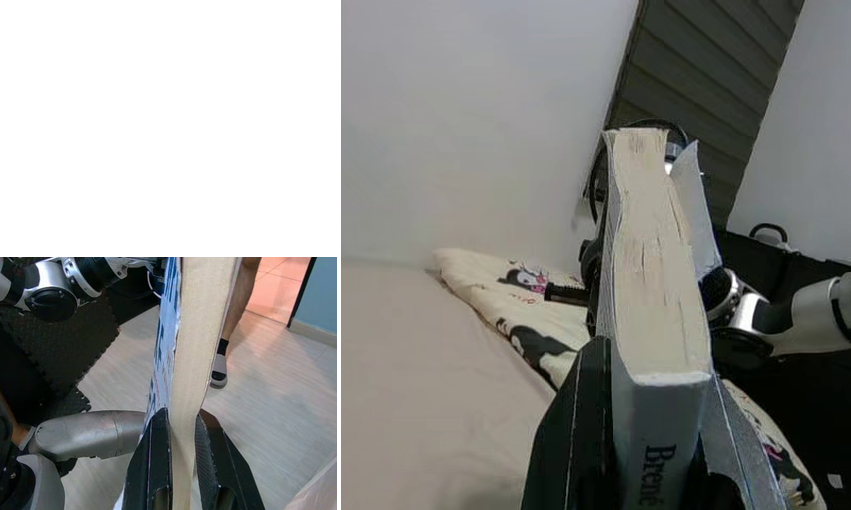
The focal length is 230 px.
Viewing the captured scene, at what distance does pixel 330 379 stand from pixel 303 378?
0.108m

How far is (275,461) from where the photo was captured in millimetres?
861

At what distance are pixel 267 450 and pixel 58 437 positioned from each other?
763mm

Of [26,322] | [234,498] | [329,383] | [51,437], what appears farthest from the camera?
[329,383]

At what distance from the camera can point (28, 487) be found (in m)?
0.292

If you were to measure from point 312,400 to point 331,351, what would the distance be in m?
0.328

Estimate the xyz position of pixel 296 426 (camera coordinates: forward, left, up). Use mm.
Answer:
(941, -508, -170)

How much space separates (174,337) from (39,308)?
1.064 ft

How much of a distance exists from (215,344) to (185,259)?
0.029 meters

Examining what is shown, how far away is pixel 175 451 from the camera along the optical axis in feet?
0.344

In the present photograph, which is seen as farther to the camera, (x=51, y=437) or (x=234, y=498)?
(x=51, y=437)

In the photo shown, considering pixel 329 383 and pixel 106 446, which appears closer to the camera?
pixel 106 446

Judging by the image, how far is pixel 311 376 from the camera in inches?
42.61

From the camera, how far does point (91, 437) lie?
433 millimetres

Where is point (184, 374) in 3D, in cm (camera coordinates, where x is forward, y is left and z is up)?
(8.8, -0.6, 0.3)

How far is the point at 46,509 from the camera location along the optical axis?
302 mm

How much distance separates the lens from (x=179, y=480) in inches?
4.53

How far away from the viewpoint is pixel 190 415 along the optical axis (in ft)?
0.319

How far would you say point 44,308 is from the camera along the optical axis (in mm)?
333

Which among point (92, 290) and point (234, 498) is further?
point (92, 290)

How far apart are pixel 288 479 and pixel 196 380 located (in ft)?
2.932

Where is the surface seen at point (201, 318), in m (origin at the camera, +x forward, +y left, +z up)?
(0.079, -0.011, 0.022)

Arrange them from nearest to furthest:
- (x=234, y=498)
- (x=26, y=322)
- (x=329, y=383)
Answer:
(x=234, y=498) < (x=26, y=322) < (x=329, y=383)
